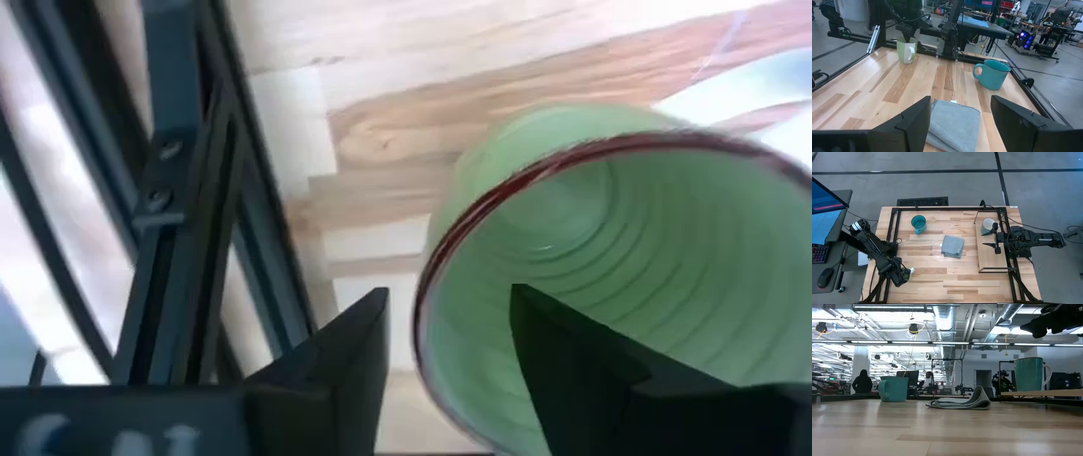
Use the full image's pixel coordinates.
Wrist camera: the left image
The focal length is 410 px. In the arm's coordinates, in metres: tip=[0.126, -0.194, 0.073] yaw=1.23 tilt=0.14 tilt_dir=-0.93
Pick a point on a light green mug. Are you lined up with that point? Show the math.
Light green mug: pixel (609, 253)
Where the gripper would land: (448, 303)
Offset right in the image ≈ 0.055 m
Offset up in the image ≈ -0.004 m
Image right, in the arm's axes = (cos(yaw), sin(yaw)) = (cos(1.23), sin(1.23)) = (0.334, 0.942)
Image up, in the arm's axes = (-sin(yaw), cos(yaw)) = (-0.942, 0.334)
Move = offset right * image right + offset up * image up = 0.055 * (0.334, 0.942) + (-0.004) * (-0.942, 0.334) = (0.022, 0.050) m
New position = tip + move = (0.126, -0.194) + (0.022, 0.050) = (0.148, -0.144) m
Distance to move = sqrt(0.022^2 + 0.050^2) = 0.055 m
Lined up (within 0.02 m)? 0.055 >= 0.02, so no
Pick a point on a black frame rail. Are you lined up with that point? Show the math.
Black frame rail: pixel (222, 189)
Where the gripper would land: (448, 303)
Offset right in the image ≈ -0.084 m
Offset up in the image ≈ 0.013 m
Image right, in the arm's axes = (cos(yaw), sin(yaw)) = (cos(1.23), sin(1.23)) = (0.334, 0.942)
Image up, in the arm's axes = (-sin(yaw), cos(yaw)) = (-0.942, 0.334)
Move = offset right * image right + offset up * image up = -0.084 * (0.334, 0.942) + 0.013 * (-0.942, 0.334) = (-0.040, -0.075) m
New position = tip + move = (0.126, -0.194) + (-0.040, -0.075) = (0.086, -0.269) m
Distance to move = sqrt((-0.040)^2 + (-0.075)^2) = 0.085 m
Lined up (within 0.02 m)? 0.085 >= 0.02, so no
